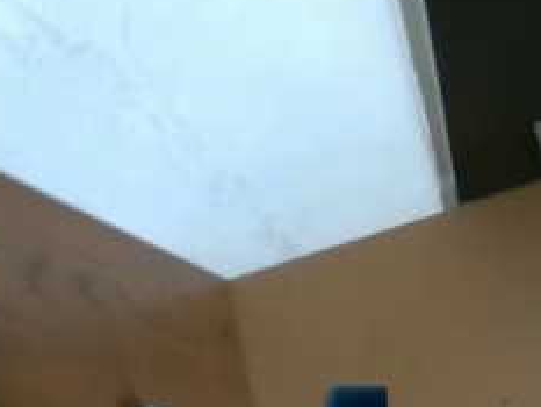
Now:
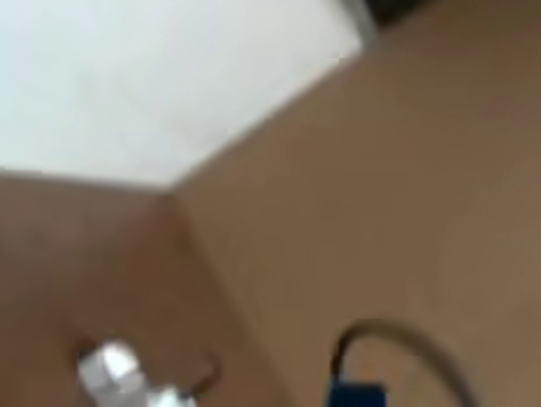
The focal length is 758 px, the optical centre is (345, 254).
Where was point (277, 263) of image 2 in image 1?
[306, 379]
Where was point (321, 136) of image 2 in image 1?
[382, 277]
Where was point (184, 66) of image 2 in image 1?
[296, 186]
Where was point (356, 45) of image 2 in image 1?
[436, 209]
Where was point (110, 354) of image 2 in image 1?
out of view
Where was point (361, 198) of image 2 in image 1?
[401, 344]
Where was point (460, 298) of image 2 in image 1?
out of view
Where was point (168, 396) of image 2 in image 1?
out of view
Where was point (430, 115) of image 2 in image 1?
[485, 289]
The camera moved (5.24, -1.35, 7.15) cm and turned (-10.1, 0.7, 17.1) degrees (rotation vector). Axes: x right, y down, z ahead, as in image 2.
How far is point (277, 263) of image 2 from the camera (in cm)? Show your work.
In image 1: (306, 379)
Lens distortion: small
Without the rotation = (306, 379) rotated by (10.1, -0.7, -17.1) degrees = (316, 253)
Parallax in x = 316 - 277 = 39 px
Pixels from centre = 316 - 345 = -29 px
Depth = (focal length * move right - pixels from centre * move ahead) / parallax = (758 * 5.24 - (-29) * 7.15) / 39 = (3971.92 - (-207.35)) / 39 = 4179.27 / 39 = 107.2 cm
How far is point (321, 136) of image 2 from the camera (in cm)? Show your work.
In image 1: (382, 277)
Lens distortion: small
Without the rotation = (382, 277) rotated by (10.1, -0.7, -17.1) degrees = (358, 134)
Parallax in x = 358 - 321 = 37 px
Pixels from centre = 358 - 345 = 13 px
Depth = (focal length * move right - pixels from centre * move ahead) / parallax = (758 * 5.24 - 13 * 7.15) / 37 = (3971.92 - 92.95) / 37 = 3878.97 / 37 = 104.8 cm
